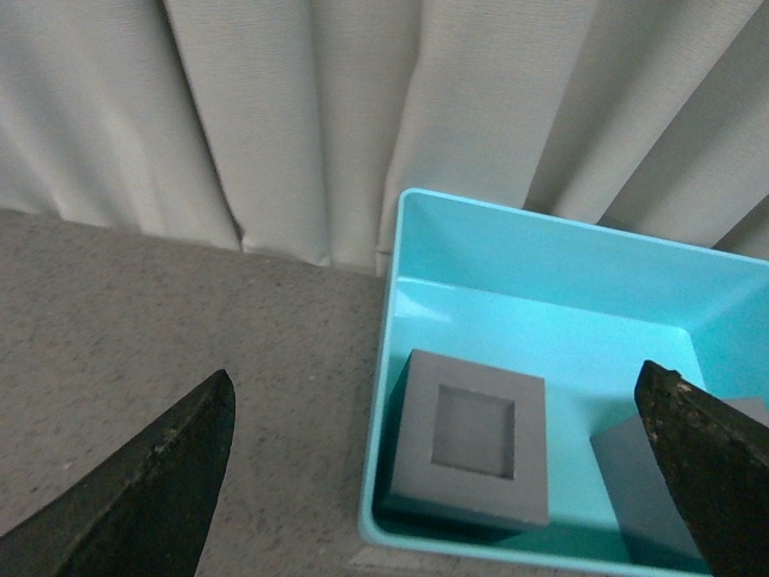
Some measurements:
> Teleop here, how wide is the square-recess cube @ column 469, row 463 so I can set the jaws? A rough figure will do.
9 cm
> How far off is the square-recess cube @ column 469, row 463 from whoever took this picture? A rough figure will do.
28 cm
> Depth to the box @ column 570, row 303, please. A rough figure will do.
45 cm
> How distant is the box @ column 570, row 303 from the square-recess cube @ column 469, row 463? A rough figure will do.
24 cm
